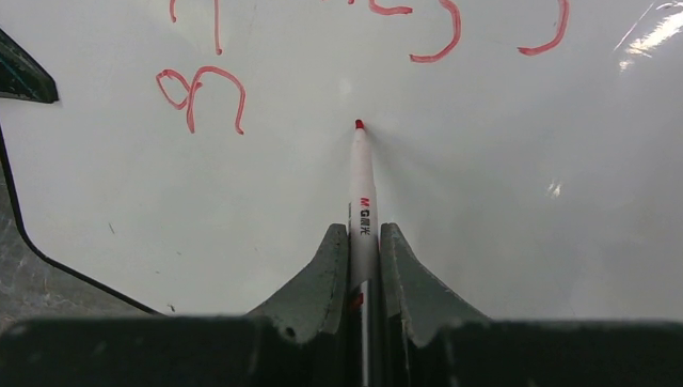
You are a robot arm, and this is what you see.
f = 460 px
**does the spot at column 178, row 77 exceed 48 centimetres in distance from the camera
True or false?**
false

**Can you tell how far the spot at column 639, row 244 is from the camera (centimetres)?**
Looks like 16.5 centimetres.

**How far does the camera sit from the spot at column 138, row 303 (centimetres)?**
The depth is 31.7 centimetres.

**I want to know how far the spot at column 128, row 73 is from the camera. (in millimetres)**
That's 224 millimetres.

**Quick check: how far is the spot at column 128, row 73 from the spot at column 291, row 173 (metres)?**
Around 0.093 metres, point to point.

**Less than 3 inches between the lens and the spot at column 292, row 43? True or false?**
false

